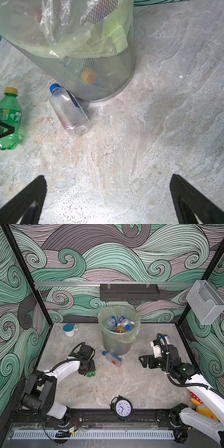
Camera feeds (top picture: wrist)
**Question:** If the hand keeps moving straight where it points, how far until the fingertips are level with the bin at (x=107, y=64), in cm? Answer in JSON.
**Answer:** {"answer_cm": 17.5}

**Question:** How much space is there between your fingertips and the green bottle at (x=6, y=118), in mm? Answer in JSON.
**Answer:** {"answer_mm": 338}

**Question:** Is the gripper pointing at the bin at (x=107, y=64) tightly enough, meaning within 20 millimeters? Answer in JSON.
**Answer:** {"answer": false}

